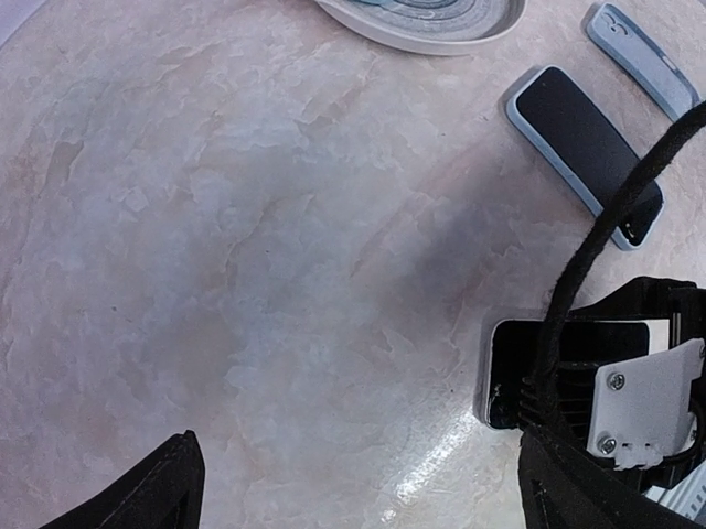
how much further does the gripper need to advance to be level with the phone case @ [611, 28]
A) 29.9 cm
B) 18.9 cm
A
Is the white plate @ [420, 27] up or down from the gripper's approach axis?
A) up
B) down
A
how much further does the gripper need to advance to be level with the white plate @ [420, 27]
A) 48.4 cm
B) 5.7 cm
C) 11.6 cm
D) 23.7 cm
D
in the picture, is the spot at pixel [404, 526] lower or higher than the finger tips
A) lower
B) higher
A
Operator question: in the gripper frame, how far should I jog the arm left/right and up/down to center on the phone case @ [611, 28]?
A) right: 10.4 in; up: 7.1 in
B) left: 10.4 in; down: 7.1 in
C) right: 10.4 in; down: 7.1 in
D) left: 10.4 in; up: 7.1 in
A
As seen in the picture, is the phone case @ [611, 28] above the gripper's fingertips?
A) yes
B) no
A
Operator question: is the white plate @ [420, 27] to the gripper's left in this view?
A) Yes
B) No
B
